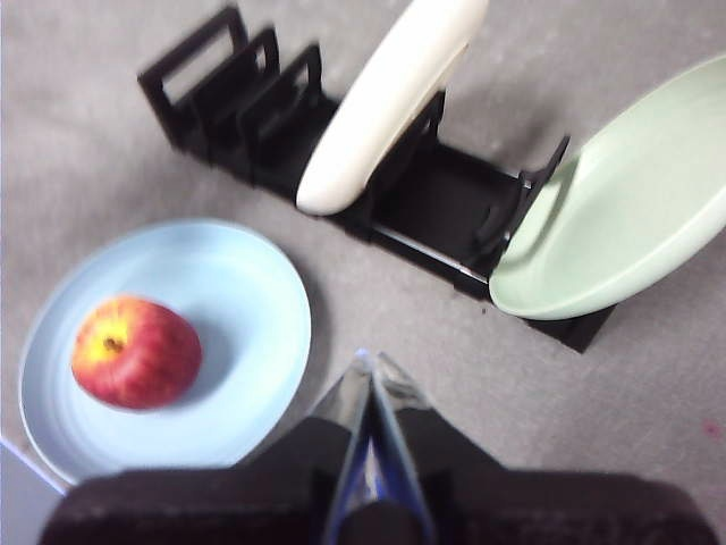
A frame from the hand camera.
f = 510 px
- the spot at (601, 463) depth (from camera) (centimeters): 32.0
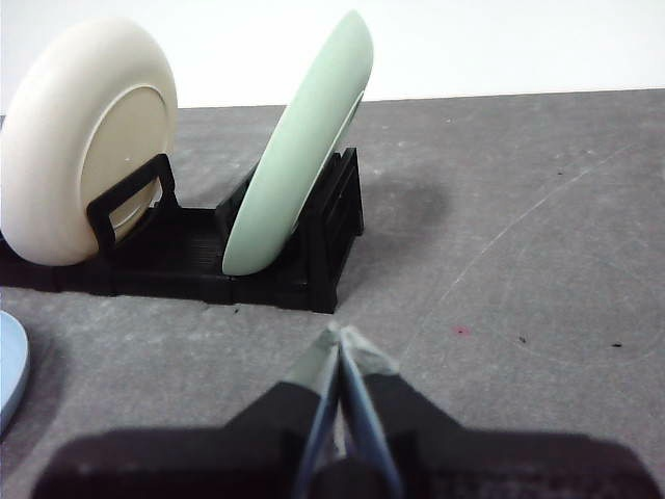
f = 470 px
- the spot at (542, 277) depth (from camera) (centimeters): 34.0
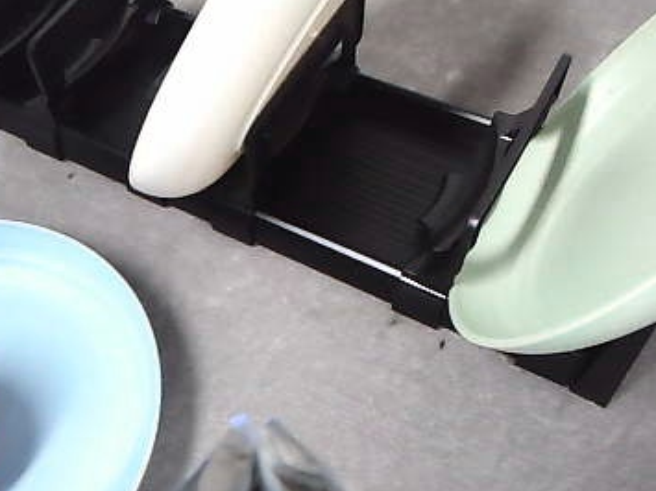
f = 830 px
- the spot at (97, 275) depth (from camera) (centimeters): 38.1
